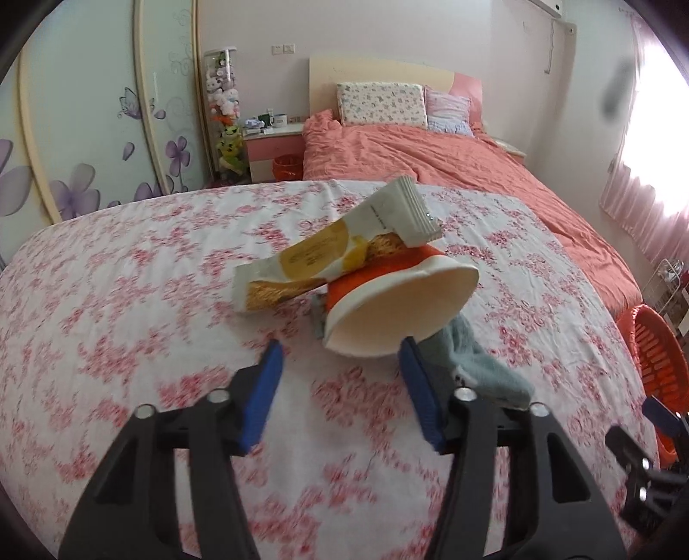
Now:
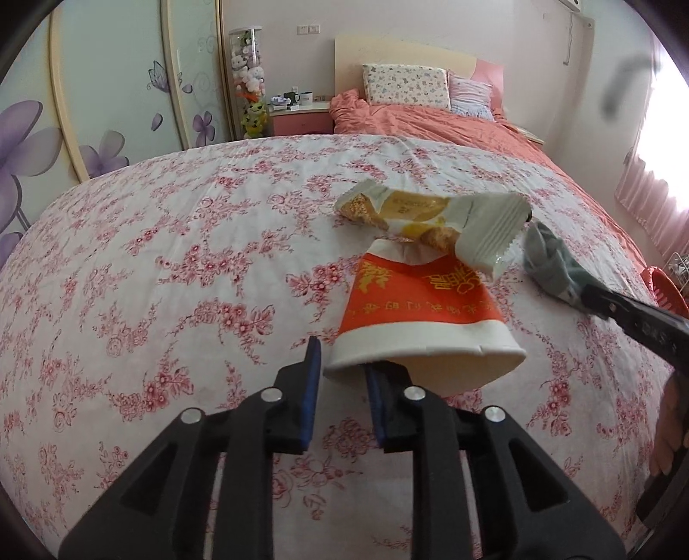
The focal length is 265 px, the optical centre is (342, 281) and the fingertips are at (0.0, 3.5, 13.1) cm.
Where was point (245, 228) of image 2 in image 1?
[139, 322]
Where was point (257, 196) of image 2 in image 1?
[158, 279]
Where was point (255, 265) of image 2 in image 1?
[139, 368]
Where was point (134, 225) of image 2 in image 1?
[69, 299]
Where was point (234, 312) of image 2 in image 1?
[121, 413]
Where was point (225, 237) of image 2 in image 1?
[124, 329]
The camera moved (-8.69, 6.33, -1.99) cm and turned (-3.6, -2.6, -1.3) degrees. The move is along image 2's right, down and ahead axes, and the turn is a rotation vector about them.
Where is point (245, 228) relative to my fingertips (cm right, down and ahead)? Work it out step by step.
Match in image 1: (139, 322)
Lens distortion: too large to triangulate
Depth ≈ 20.5 cm
Right of the camera ≈ -8.0 cm
Down from the camera ≈ -4.3 cm
Offset = (right, down, depth) - fingertips = (-8.0, -4.3, 20.5) - (0.0, 3.5, 13.1) = (-8.0, -7.8, 7.4) cm
Would the fingertips close on that exact spot? no
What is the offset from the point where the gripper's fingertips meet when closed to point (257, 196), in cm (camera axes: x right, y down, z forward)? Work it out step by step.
Match in image 1: (158, 279)
Lens distortion: too large to triangulate
Depth ≈ 23.9 cm
Right of the camera ≈ -8.3 cm
Down from the camera ≈ -8.3 cm
Offset = (right, down, depth) - fingertips = (-8.3, -8.3, 23.9) - (0.0, 3.5, 13.1) = (-8.3, -11.8, 10.8) cm
Would the fingertips close on that exact spot? no
